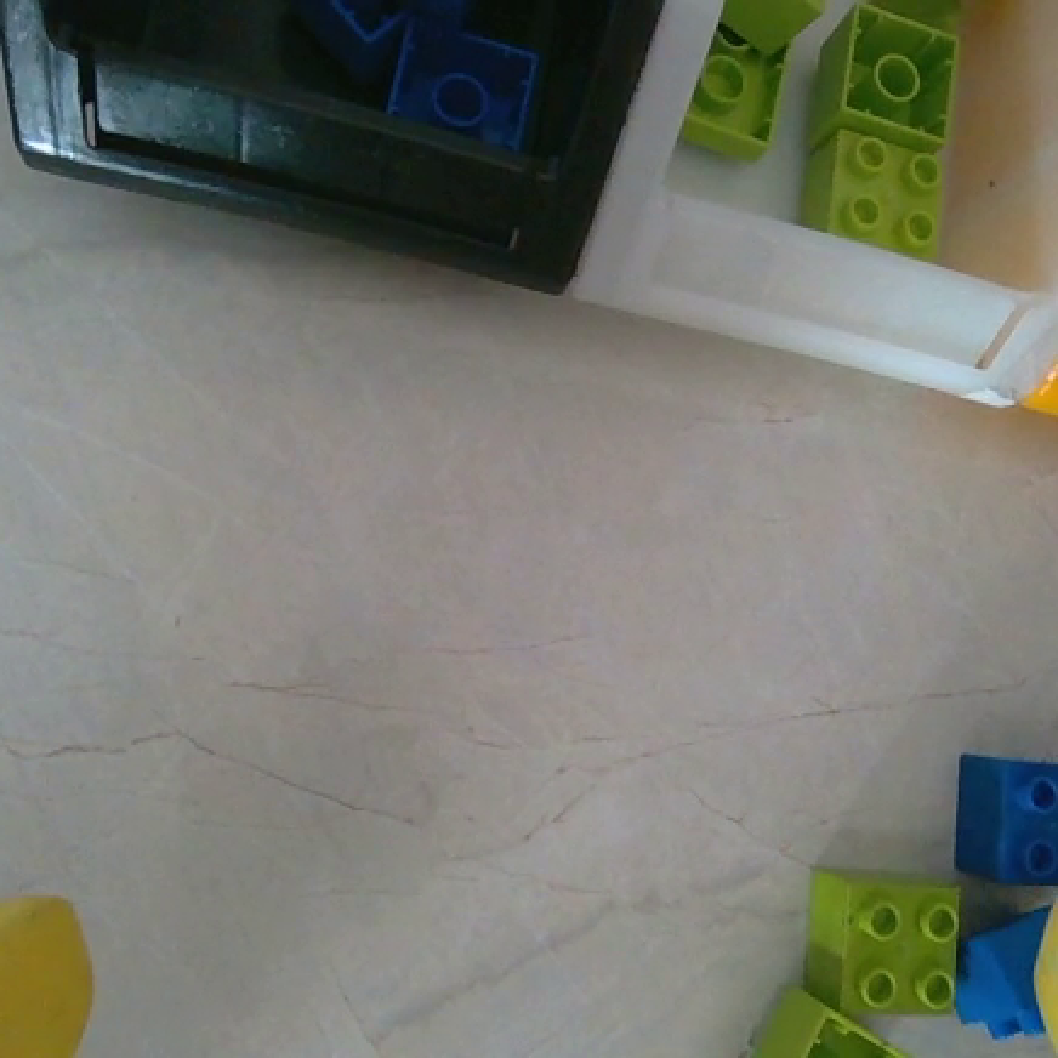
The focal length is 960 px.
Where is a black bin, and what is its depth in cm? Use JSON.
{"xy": [277, 180], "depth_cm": 20.2}
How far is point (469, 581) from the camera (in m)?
0.238
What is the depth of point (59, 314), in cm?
22.2
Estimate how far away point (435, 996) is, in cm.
22.7
